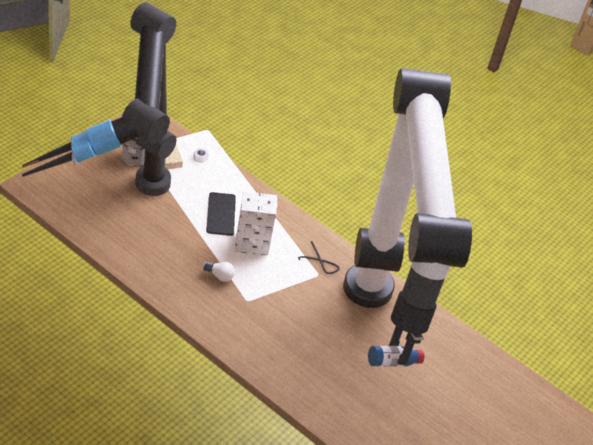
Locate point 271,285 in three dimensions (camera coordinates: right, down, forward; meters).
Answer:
(-0.063, 0.162, 2.821)

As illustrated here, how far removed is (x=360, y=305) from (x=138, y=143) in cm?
71.8

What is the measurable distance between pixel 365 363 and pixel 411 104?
67.6cm

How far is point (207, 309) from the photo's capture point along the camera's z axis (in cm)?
273.7

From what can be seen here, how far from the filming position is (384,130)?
445.1cm

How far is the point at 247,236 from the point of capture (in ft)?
9.328

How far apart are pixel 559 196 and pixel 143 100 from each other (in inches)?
91.45

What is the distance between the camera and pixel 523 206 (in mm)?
4254

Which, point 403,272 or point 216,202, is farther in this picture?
point 403,272

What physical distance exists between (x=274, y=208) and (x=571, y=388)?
1422mm

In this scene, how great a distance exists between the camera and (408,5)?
16.759 ft

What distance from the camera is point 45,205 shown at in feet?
9.529

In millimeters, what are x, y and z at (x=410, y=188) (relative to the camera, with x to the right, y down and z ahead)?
(266, -79, 2586)

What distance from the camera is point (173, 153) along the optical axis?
3078mm

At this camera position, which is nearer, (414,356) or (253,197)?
(414,356)

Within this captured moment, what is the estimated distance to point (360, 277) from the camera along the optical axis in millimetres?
2796

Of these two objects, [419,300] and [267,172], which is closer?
[419,300]
